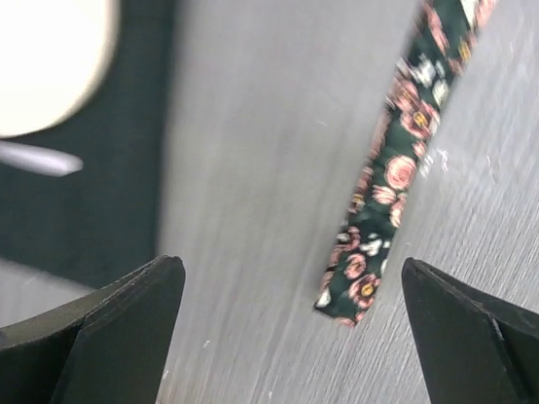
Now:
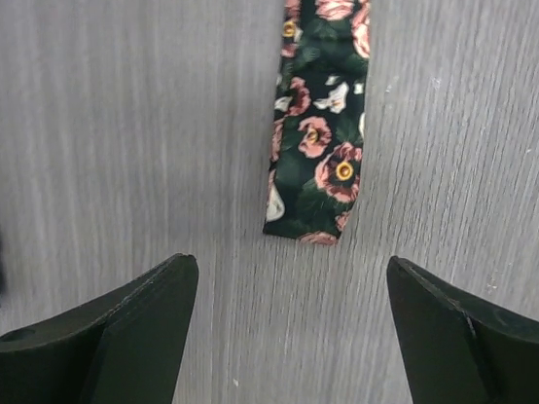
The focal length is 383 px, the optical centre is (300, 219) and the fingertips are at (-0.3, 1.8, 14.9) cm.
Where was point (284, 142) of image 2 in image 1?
[338, 265]
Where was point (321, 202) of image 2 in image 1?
[351, 303]
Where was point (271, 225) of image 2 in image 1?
[320, 307]
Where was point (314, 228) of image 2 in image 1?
[343, 315]
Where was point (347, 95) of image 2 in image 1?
[379, 247]
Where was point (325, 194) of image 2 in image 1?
[354, 299]
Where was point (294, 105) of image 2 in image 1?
[348, 243]
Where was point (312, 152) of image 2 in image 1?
[353, 274]
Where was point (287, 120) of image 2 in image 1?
[342, 252]
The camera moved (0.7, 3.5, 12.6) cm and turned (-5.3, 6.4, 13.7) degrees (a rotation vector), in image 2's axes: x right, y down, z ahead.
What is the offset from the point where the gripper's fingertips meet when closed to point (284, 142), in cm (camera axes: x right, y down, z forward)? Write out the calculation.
Match in image 1: (338, 265)
Lens distortion: small
Corrected for the turn = (338, 265) rotated by (5.3, -6.4, -13.7) degrees = (301, 224)
Shift in y = 224 − 142 = 82 px
Pixels from centre = 224 − 219 = 5 px
Depth = (focal length × move down − pixels from centre × move ahead) ÷ shift = (383 × 3.5 − 5 × 12.6) ÷ 82 = (1340.5 − 63) ÷ 82 = 1277.5 ÷ 82 = 15.6 cm
Right of the camera = (x − centre x) × depth ÷ focal length = (284 − 300) × 15.6 ÷ 383 = -0.7 cm
Down from the camera = (y − centre y) × depth ÷ focal length = (142 − 219) × 15.6 ÷ 383 = -3.1 cm
From the fingertips = (right, down, depth) − fingertips = (-0.7, -3.1, 15.6) − (-0.3, 1.8, 14.9) = (-0.4, -4.9, 0.7) cm
Is that point where the fingertips would close? no
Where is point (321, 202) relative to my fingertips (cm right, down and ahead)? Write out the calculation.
Match in image 1: (351, 303)
Lens distortion: small
Corrected for the turn = (351, 303) rotated by (5.3, -6.4, -13.7) degrees = (322, 257)
Shift in y = 257 − 202 = 55 px
Pixels from centre = 257 − 219 = 38 px
Depth = (focal length × move down − pixels from centre × move ahead) ÷ shift = (383 × 3.5 − 38 × 12.6) ÷ 55 = (1340.5 − 478.8) ÷ 55 = 861.7 ÷ 55 = 15.7 cm
Right of the camera = (x − centre x) × depth ÷ focal length = (321 − 300) × 15.7 ÷ 383 = 0.9 cm
Down from the camera = (y − centre y) × depth ÷ focal length = (202 − 219) × 15.7 ÷ 383 = -0.7 cm
From the fingertips = (right, down, depth) − fingertips = (0.9, -0.7, 15.7) − (-0.3, 1.8, 14.9) = (1.2, -2.5, 0.8) cm
Is that point where the fingertips would close? no
